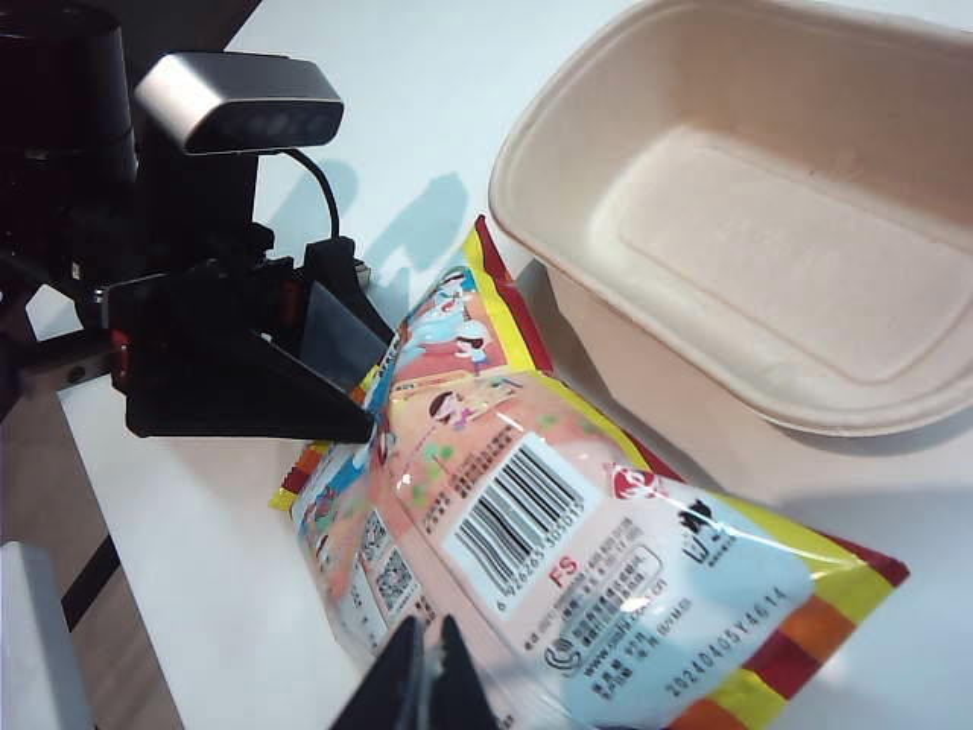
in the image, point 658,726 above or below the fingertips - Below.
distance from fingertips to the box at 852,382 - 15.6 cm.
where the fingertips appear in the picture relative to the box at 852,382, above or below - Below.
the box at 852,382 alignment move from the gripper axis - Right: 10.9 cm, down: 2.8 cm.
